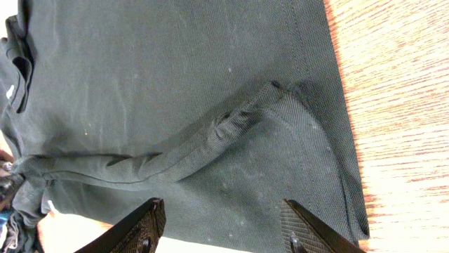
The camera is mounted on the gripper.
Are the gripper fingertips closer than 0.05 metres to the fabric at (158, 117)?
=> no
